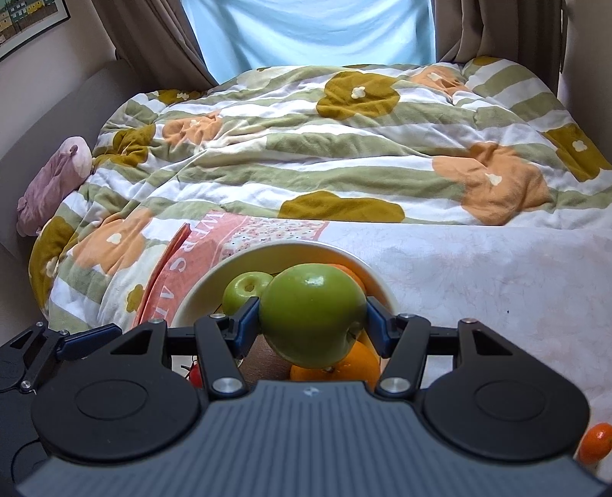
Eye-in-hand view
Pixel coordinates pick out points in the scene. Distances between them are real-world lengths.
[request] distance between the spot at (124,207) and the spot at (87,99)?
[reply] 27 inches
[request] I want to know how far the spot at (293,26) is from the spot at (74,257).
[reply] 51 inches
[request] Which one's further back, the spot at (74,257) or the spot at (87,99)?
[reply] the spot at (87,99)
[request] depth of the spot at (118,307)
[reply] 21 inches
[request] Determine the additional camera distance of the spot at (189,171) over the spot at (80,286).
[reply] 9 inches
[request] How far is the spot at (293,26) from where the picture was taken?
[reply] 43 inches
